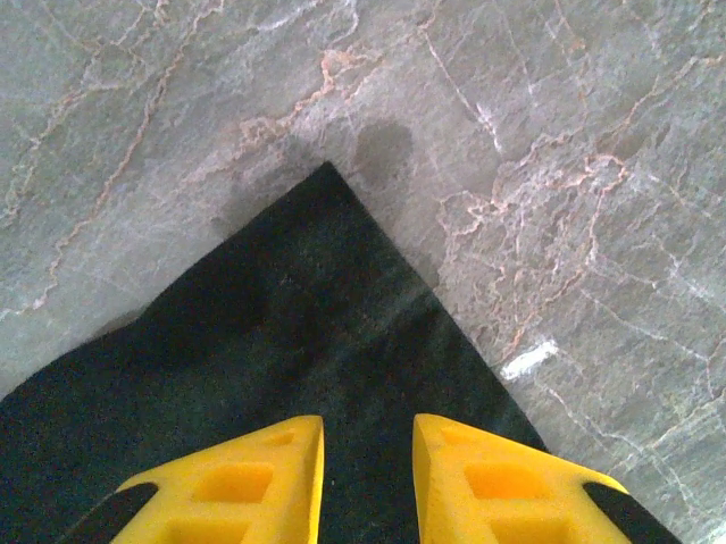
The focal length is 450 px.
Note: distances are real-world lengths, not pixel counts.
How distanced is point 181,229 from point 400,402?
0.227ft

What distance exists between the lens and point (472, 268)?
0.359 feet

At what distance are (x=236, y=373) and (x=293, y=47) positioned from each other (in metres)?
0.078

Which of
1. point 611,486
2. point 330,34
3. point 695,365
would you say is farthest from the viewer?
point 695,365

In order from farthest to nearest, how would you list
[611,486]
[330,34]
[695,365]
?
[695,365], [330,34], [611,486]

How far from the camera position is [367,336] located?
0.365 ft

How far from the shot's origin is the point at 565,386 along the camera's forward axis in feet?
0.386

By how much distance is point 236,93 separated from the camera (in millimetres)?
98

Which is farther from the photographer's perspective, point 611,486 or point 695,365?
point 695,365

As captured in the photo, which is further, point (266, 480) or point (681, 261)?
point (681, 261)

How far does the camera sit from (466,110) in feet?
0.331

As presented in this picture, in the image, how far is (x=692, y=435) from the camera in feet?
0.402

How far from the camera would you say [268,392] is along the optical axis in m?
0.113

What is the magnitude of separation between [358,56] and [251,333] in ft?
0.228

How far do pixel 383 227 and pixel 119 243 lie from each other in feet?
0.204

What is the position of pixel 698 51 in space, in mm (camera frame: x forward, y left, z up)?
(100, -77, 51)

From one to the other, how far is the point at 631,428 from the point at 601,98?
3.47 inches

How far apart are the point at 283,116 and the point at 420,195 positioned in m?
0.036

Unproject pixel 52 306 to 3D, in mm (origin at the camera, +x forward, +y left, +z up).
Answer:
(107, 75, -8)

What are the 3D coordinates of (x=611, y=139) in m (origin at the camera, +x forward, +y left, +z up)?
(0.104, -0.059, 0.032)

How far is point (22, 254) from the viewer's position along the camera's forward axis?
0.341 ft

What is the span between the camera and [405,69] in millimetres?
98

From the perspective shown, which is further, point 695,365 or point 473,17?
point 695,365
